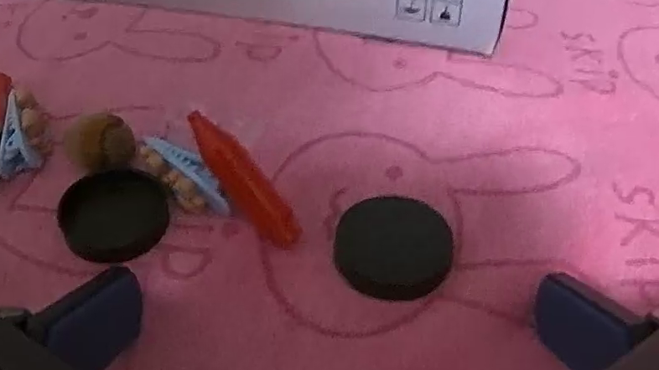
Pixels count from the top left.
(1) need width of the lone black disc
(Unit: mm) Digits only.
Solution: 33
(2) How far does the lone black disc lie from the point of view of this shot? (Unit: mm) Digits only.
Solution: 172
